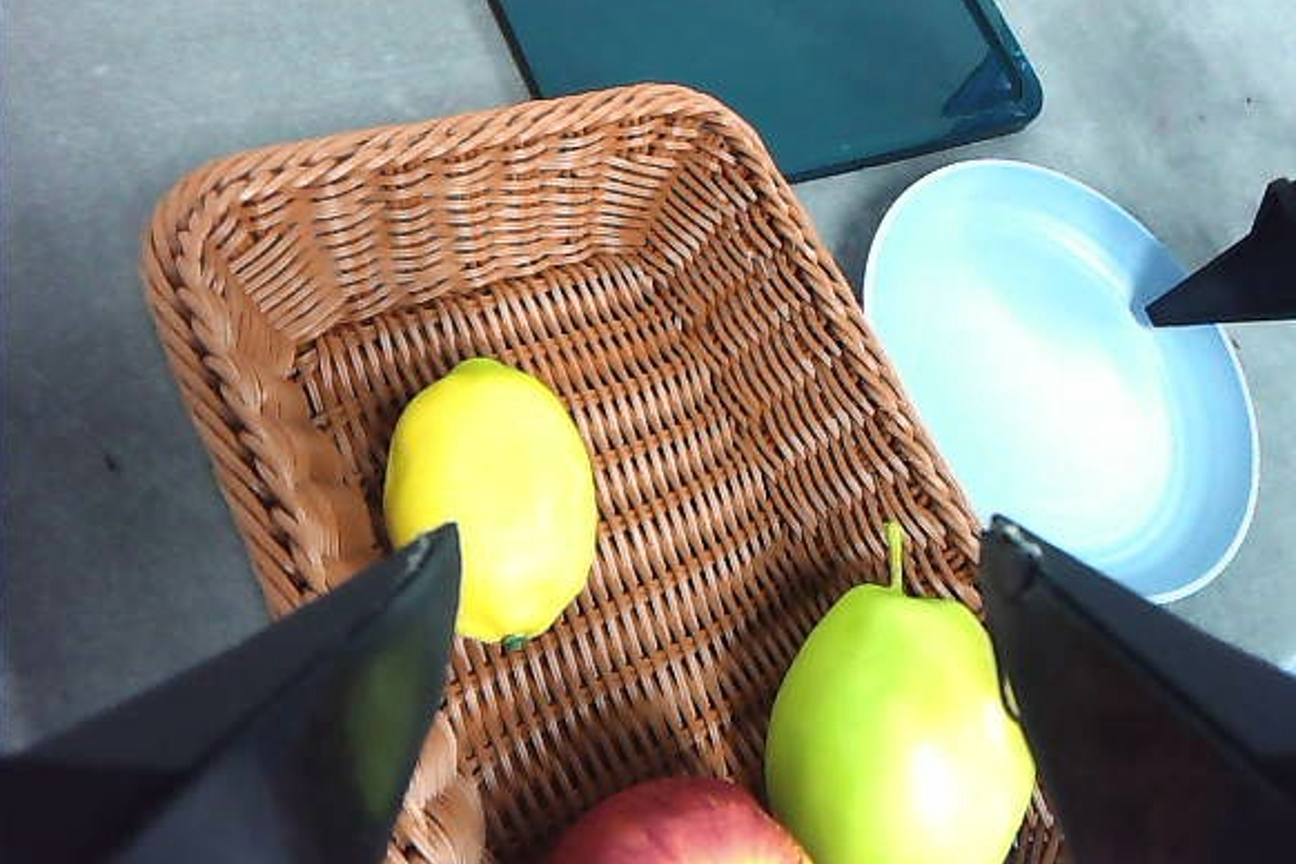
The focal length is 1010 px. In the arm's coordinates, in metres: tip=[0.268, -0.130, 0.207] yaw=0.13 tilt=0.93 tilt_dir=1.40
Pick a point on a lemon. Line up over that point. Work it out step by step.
Lemon: at (493, 497)
Spot straight below the gripper: (479, 753)
Gap right in the image: about -0.012 m
Gap up in the image: about 0.053 m
Image right, in the arm's axes = (cos(yaw), sin(yaw)) = (cos(0.13), sin(0.13)) = (0.992, 0.130)
Image up, in the arm's axes = (-sin(yaw), cos(yaw)) = (-0.130, 0.992)
Move = gap right * image right + gap up * image up = -0.012 * (0.992, 0.130) + 0.053 * (-0.130, 0.992) = (-0.019, 0.051) m
Goal = tip + move = (0.268, -0.130) + (-0.019, 0.051) = (0.249, -0.079) m
Length of the move = sqrt((-0.019)^2 + 0.051^2) = 0.054 m
Already lined up (within 0.02 m)? 0.054 >= 0.02, so no
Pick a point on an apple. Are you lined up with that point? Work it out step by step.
Apple: at (675, 831)
Spot straight below the gripper: (479, 753)
Gap right in the image: about 0.041 m
Gap up in the image: about -0.024 m
Image right, in the arm's axes = (cos(yaw), sin(yaw)) = (cos(0.13), sin(0.13)) = (0.992, 0.130)
Image up, in the arm's axes = (-sin(yaw), cos(yaw)) = (-0.130, 0.992)
Move = gap right * image right + gap up * image up = 0.041 * (0.992, 0.130) + (-0.024) * (-0.130, 0.992) = (0.044, -0.018) m
Goal = tip + move = (0.268, -0.130) + (0.044, -0.018) = (0.312, -0.148) m
Length of the move = sqrt(0.044^2 + (-0.018)^2) = 0.048 m
Lined up (within 0.02 m)? 0.048 >= 0.02, so no
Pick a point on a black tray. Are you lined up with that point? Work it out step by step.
Black tray: at (740, 1)
Spot straight below the gripper: (479, 753)
Gap right in the image: about 0.081 m
Gap up in the image: about 0.327 m
Image right, in the arm's axes = (cos(yaw), sin(yaw)) = (cos(0.13), sin(0.13)) = (0.992, 0.130)
Image up, in the arm's axes = (-sin(yaw), cos(yaw)) = (-0.130, 0.992)
Move = gap right * image right + gap up * image up = 0.081 * (0.992, 0.130) + 0.327 * (-0.130, 0.992) = (0.038, 0.335) m
Goal = tip + move = (0.268, -0.130) + (0.038, 0.335) = (0.306, 0.205) m
Length of the move = sqrt(0.038^2 + 0.335^2) = 0.337 m
Lined up (within 0.02 m)? 0.337 >= 0.02, so no
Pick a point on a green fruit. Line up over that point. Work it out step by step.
Green fruit: at (900, 740)
Spot straight below the gripper: (479, 753)
Gap right in the image: about 0.098 m
Gap up in the image: about -0.002 m
Image right, in the arm's axes = (cos(yaw), sin(yaw)) = (cos(0.13), sin(0.13)) = (0.992, 0.130)
Image up, in the arm's axes = (-sin(yaw), cos(yaw)) = (-0.130, 0.992)
Move = gap right * image right + gap up * image up = 0.098 * (0.992, 0.130) + (-0.002) * (-0.130, 0.992) = (0.097, 0.011) m
Goal = tip + move = (0.268, -0.130) + (0.097, 0.011) = (0.365, -0.119) m
Length of the move = sqrt(0.097^2 + 0.011^2) = 0.098 m
Already lined up (within 0.02 m)? 0.098 >= 0.02, so no
